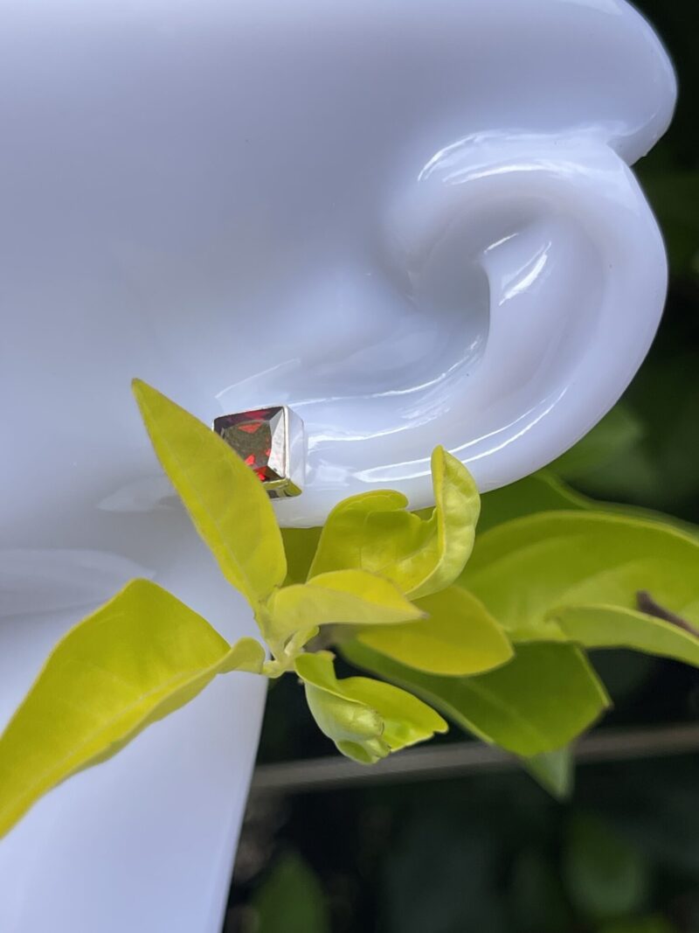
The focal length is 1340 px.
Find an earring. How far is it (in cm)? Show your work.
Pixel: (268, 446)
Edges: (238, 412), (302, 489)
Span in pixels = sqrt((302 - 238)**2 + (489 - 412)**2) = 100 px
Physical span ~ 1.1 cm
Distance from the camera = focal length * physical span / span in pixels = 1340 * 1.1 / 100 = 14.7 cm
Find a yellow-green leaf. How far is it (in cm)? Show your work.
Pixel: (507, 695)
Edges: (343, 654), (604, 708)
Span in pixels = sqrt((604 - 343)**2 + (708 - 654)**2) = 267 px
Physical span ~ 3.9 cm
Distance from the camera = focal length * physical span / span in pixels = 1340 * 3.9 / 267 = 19.6 cm
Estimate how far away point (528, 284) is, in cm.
14.1
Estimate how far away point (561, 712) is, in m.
0.193
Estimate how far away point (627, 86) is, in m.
0.140
